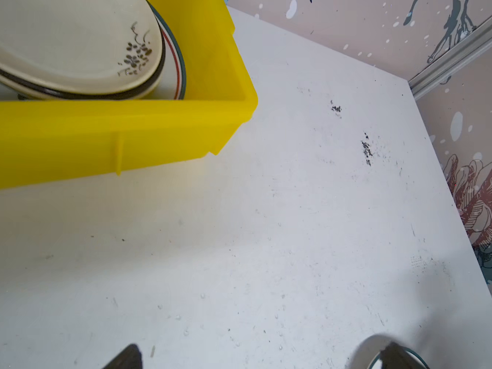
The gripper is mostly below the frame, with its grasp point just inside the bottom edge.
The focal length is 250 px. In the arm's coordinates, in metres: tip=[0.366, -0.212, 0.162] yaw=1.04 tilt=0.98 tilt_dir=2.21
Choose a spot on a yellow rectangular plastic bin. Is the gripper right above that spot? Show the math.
Yellow rectangular plastic bin: pixel (102, 143)
Where the gripper would land: (170, 341)
Error right in the image ~ -0.076 m
Error up in the image ~ 0.121 m
Image right, in the arm's axes = (cos(yaw), sin(yaw)) = (cos(1.04), sin(1.04)) = (0.506, 0.862)
Image up, in the arm's axes = (-sin(yaw), cos(yaw)) = (-0.862, 0.506)
Move = error right * image right + error up * image up = -0.076 * (0.506, 0.862) + 0.121 * (-0.862, 0.506) = (-0.143, -0.004) m
Target = tip + move = (0.366, -0.212) + (-0.143, -0.004) = (0.223, -0.216) m
Length of the move = sqrt((-0.143)**2 + (-0.004)**2) = 0.143 m
Lined up (within 0.02 m)? 0.143 >= 0.02, so no
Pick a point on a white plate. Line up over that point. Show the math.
White plate: pixel (62, 43)
Where the gripper would land: (170, 341)
Error right in the image ~ -0.116 m
Error up in the image ~ 0.192 m
Image right, in the arm's axes = (cos(yaw), sin(yaw)) = (cos(1.04), sin(1.04)) = (0.506, 0.862)
Image up, in the arm's axes = (-sin(yaw), cos(yaw)) = (-0.862, 0.506)
Move = error right * image right + error up * image up = -0.116 * (0.506, 0.862) + 0.192 * (-0.862, 0.506) = (-0.224, -0.003) m
Target = tip + move = (0.366, -0.212) + (-0.224, -0.003) = (0.142, -0.215) m
Length of the move = sqrt((-0.224)**2 + (-0.003)**2) = 0.224 m
Lined up to begin with (within 0.02 m)? 0.224 >= 0.02, so no
